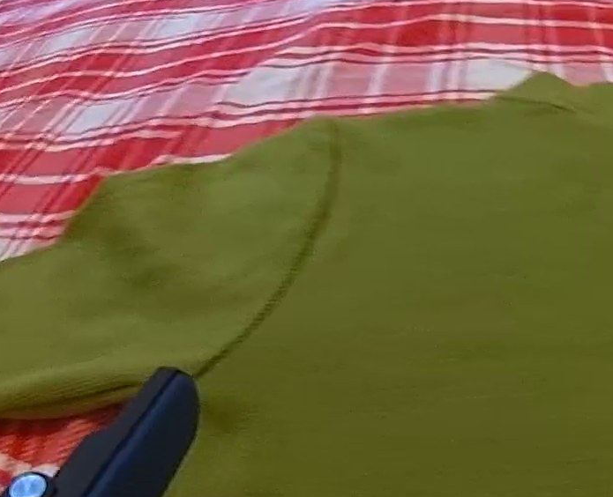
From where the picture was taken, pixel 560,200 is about 23.6 cm away.
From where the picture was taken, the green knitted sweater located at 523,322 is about 19.8 cm away.
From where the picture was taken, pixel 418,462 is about 16.8 cm away.
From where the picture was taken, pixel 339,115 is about 31.0 cm away.
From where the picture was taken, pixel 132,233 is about 26.8 cm away.
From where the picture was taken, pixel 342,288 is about 22.6 cm away.
